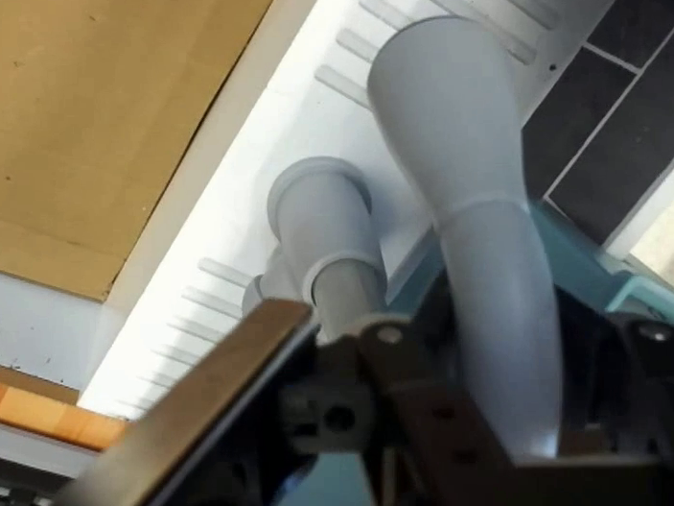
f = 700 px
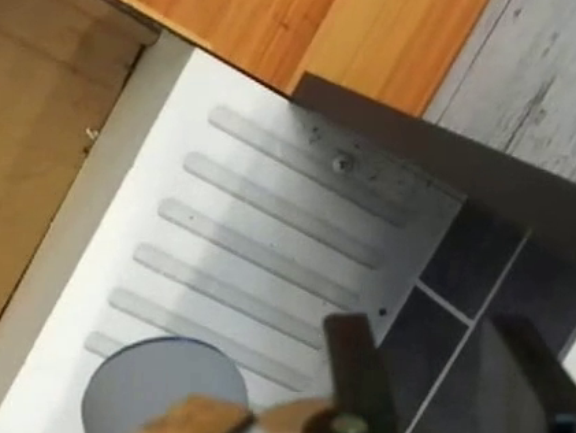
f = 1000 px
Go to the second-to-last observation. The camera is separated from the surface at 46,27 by thirty-seven centimetres.
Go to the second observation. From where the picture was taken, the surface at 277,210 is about thirty-six centimetres away.
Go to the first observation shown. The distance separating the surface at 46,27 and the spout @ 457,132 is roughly twenty-nine centimetres.
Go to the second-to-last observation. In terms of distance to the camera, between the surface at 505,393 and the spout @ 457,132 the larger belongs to the spout @ 457,132.
